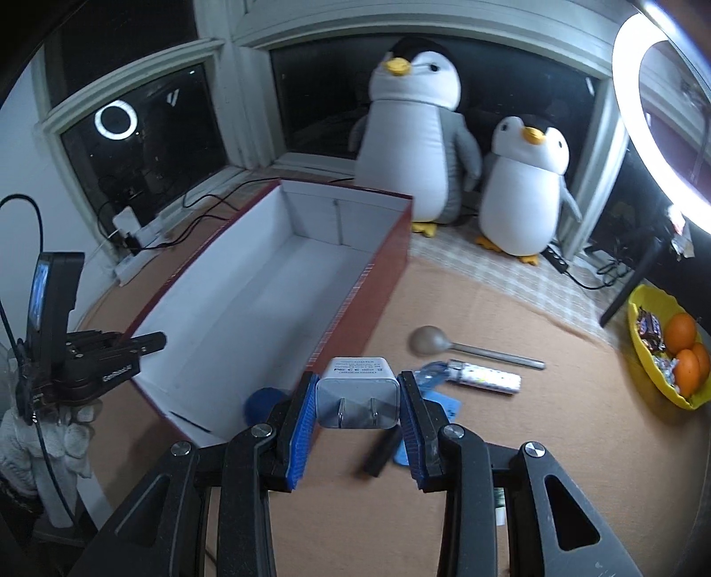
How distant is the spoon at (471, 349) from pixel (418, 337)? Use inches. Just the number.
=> 2.4
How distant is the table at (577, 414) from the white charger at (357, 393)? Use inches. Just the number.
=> 11.5
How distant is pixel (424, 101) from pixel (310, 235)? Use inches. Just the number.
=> 10.3
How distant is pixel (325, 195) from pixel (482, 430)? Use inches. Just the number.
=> 13.2
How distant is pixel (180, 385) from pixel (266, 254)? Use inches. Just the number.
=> 8.6
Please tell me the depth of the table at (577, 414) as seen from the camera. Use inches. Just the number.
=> 8.7
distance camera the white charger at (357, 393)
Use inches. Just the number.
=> 4.2
